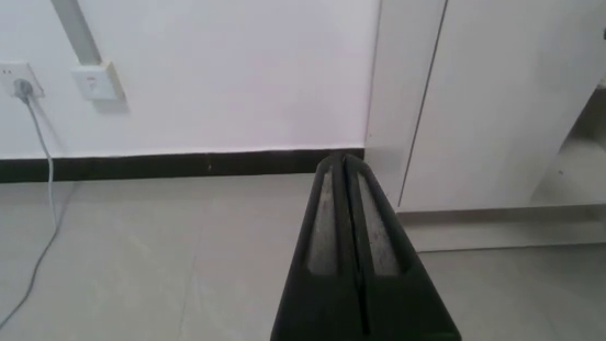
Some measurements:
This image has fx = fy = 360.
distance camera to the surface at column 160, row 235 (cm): 71.6
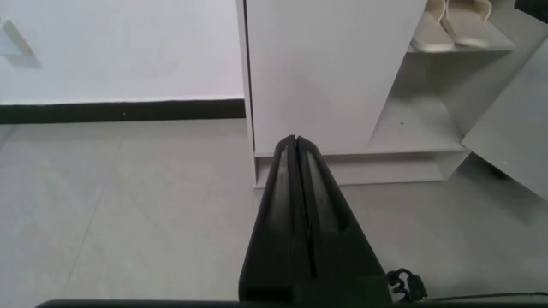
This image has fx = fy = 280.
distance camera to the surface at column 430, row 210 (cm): 63.4
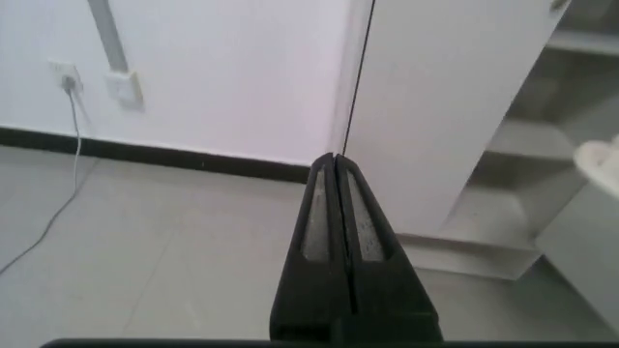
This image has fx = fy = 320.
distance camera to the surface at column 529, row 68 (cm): 41.9
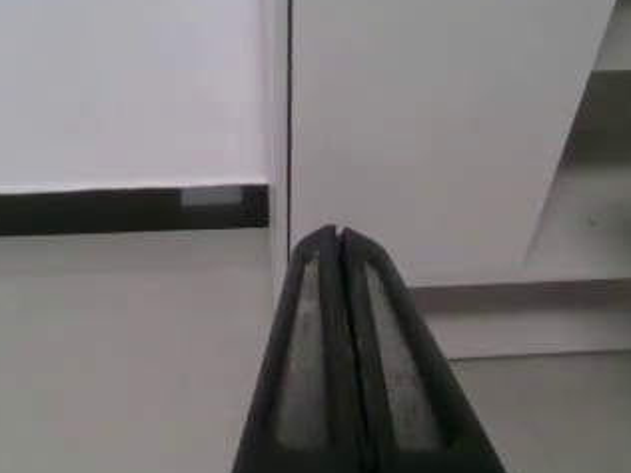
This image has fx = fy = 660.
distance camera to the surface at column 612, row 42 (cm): 57.6
